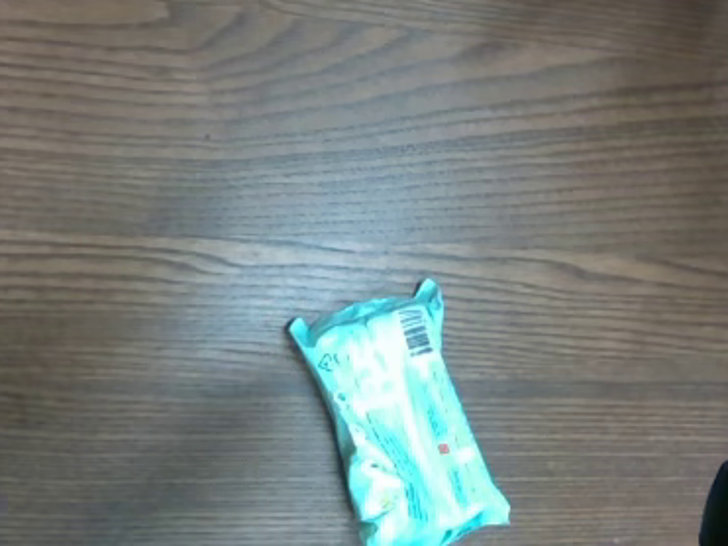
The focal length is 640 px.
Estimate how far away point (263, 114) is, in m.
0.34
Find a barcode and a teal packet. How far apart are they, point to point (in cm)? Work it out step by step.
Barcode: pixel (411, 315), depth: about 32.0 cm
Teal packet: pixel (424, 491), depth: about 30.9 cm
Difference across the image: about 8.5 cm
Depth difference = 32.0 - 30.9 = 1.1 cm
Distance = sqrt(difference across the image^2 + depth difference^2) = sqrt(8.5^2 + 1.1^2) = 8.6 cm
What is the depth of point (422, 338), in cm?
31.7
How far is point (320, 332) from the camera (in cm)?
31.8
